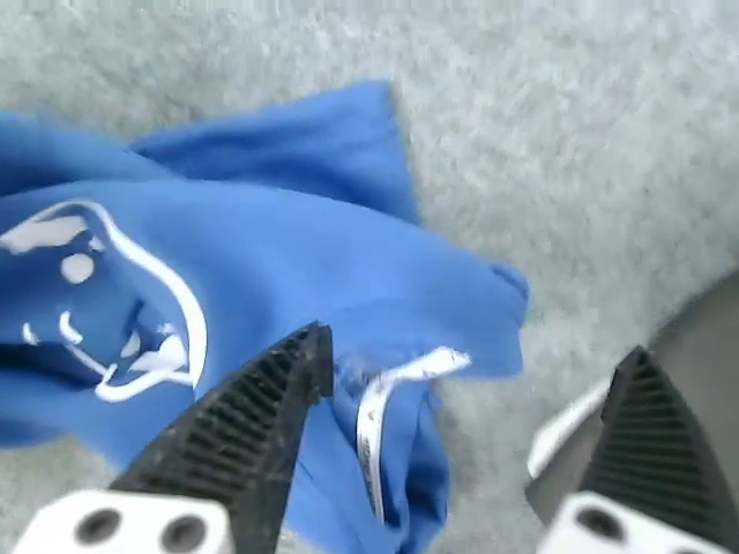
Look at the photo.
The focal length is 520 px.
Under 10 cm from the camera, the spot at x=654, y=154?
no
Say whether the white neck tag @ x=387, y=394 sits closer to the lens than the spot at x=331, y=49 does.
no
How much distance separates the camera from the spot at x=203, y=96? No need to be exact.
18 cm
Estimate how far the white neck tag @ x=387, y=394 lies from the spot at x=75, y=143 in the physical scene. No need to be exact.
14 cm
